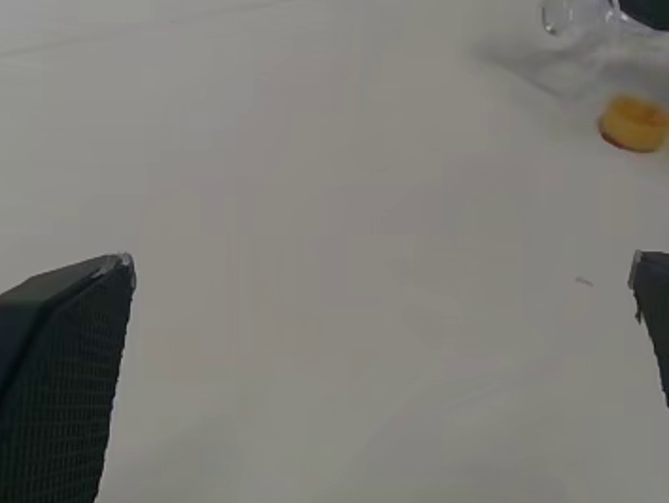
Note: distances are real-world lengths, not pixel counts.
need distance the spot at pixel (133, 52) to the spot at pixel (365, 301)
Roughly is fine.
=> 17cm.
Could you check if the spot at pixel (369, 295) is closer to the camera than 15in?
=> Yes.
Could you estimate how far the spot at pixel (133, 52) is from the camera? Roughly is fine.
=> 33cm.
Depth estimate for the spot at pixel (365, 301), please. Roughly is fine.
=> 24cm.
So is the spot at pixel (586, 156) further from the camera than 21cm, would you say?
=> Yes.
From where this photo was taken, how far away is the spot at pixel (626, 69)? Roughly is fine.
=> 41cm.
